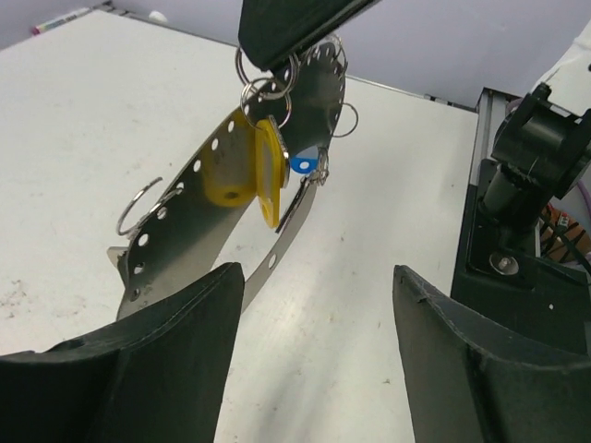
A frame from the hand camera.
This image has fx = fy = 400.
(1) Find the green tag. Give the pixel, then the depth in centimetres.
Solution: not in frame
